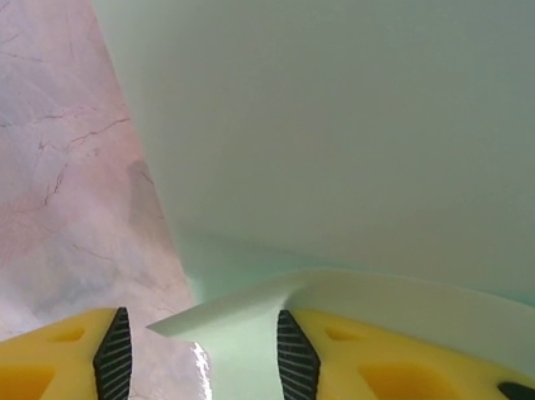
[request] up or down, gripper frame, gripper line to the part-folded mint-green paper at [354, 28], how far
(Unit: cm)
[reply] 5.8 cm up.
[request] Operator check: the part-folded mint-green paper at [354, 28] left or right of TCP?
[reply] Right.
